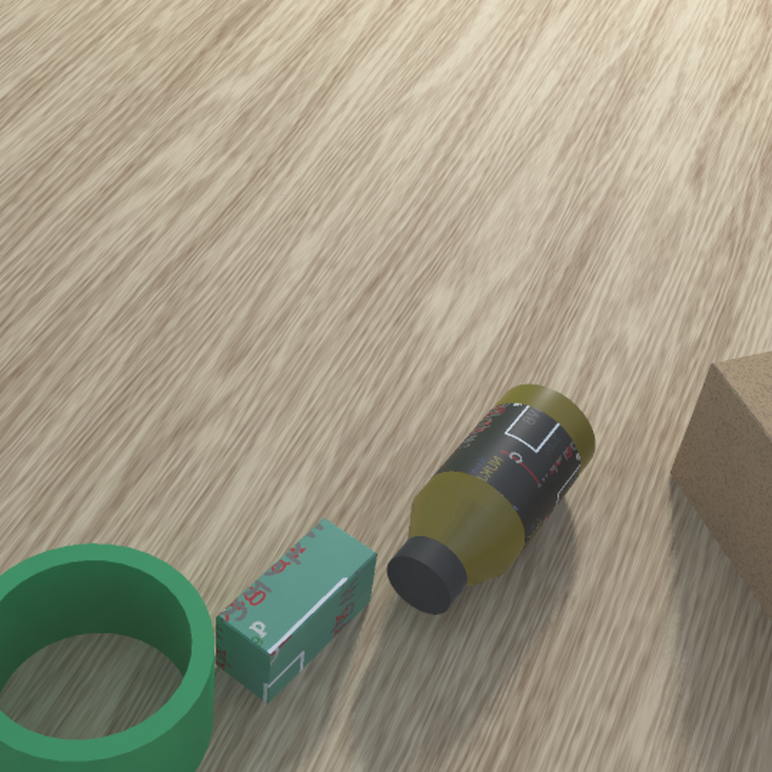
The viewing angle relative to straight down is 45°.
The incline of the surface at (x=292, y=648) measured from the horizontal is 89°.
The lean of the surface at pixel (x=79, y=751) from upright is 90°.
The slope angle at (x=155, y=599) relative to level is 90°.
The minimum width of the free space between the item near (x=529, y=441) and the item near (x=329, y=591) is 0.5 cm.
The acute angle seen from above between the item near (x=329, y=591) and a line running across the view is 53°.
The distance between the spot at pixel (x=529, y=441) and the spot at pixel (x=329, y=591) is 11.1 cm.
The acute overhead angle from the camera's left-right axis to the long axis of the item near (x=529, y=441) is 57°.
